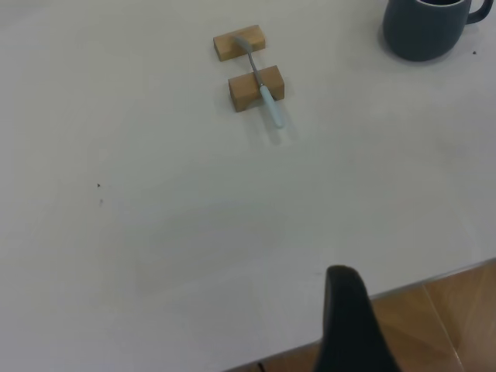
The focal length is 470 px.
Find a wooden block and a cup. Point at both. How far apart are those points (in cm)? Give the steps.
Wooden block: pixel (228, 49), depth: about 57.3 cm
Cup: pixel (421, 29), depth: about 52.1 cm
Gap across the image: about 21.2 cm
Depth gap = 57.3 - 52.1 = 5.2 cm
Distance = sqrt(gap across the image^2 + depth gap^2) = sqrt(21.2^2 + 5.2^2) = 21.8 cm
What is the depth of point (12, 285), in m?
0.479
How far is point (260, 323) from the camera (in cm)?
44.7
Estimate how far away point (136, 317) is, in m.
0.457
